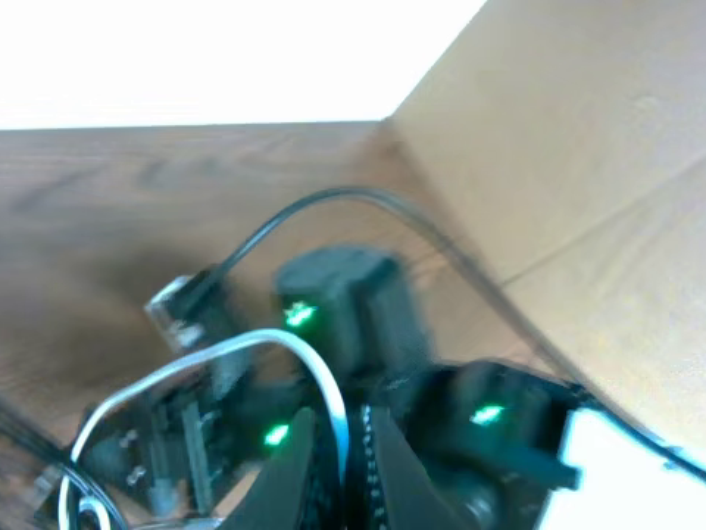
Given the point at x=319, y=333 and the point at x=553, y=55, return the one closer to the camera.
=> point at x=319, y=333
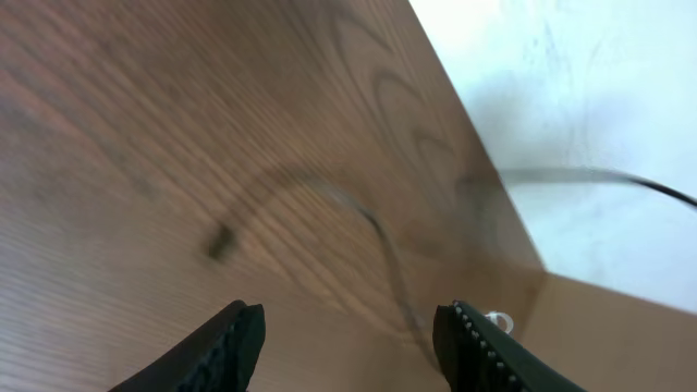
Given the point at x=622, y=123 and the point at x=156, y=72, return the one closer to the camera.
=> point at x=156, y=72
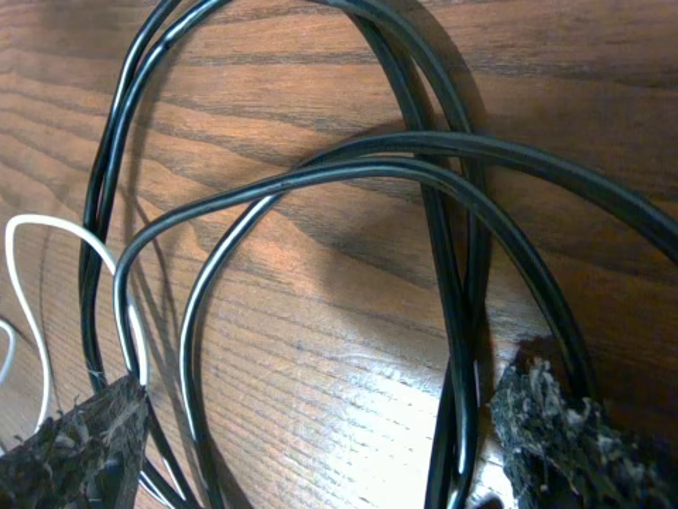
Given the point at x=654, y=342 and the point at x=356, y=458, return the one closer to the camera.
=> point at x=654, y=342
